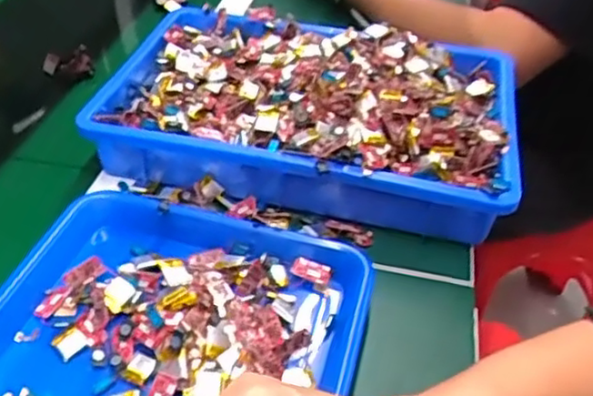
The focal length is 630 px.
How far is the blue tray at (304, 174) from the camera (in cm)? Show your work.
Edge pixels: (77, 112), (520, 197)
Actual size ~ 43.4 cm
Size in pixels = sqrt((520 - 77)**2 + (197 - 112)**2) = 451 px
Depth = focal length * actual size / size in pixels = 630 * 43.4 / 451 = 60.6 cm
